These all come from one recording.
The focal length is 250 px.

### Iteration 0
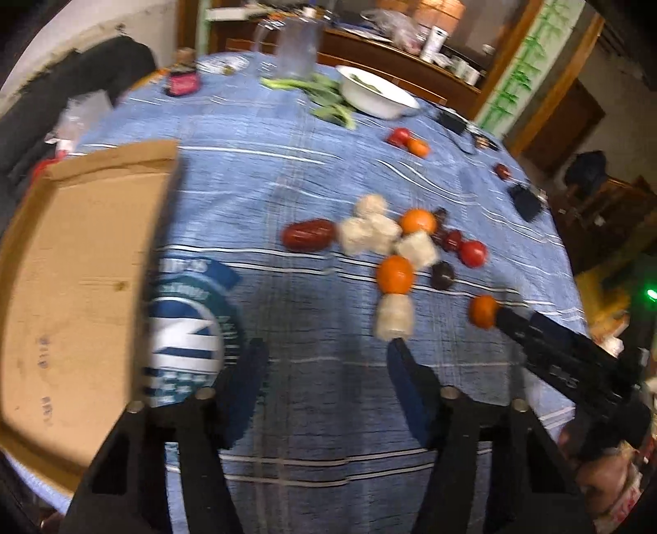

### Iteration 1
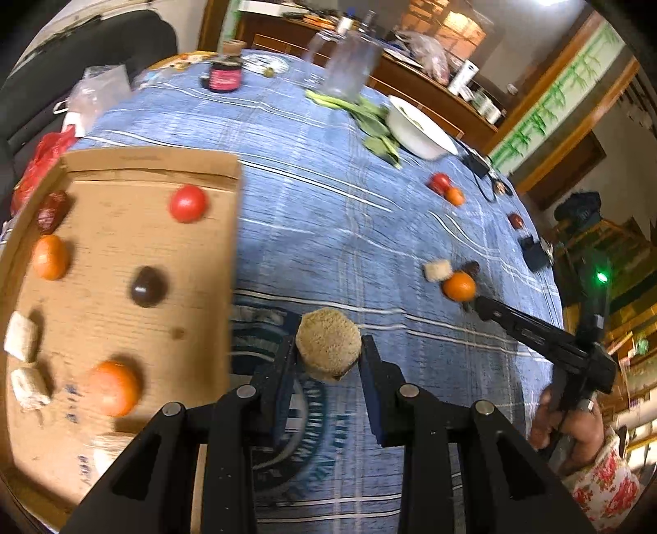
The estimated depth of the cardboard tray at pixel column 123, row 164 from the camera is 15 centimeters.
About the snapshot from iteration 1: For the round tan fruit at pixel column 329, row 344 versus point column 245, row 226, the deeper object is point column 245, row 226.
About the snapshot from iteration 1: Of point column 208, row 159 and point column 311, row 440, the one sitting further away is point column 208, row 159.
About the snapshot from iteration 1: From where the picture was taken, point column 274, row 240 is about 20 centimeters away.
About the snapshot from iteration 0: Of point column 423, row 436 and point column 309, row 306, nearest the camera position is point column 423, row 436.
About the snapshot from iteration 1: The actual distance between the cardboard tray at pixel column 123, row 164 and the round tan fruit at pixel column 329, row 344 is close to 23 centimeters.
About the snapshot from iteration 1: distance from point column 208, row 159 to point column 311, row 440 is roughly 23 centimeters
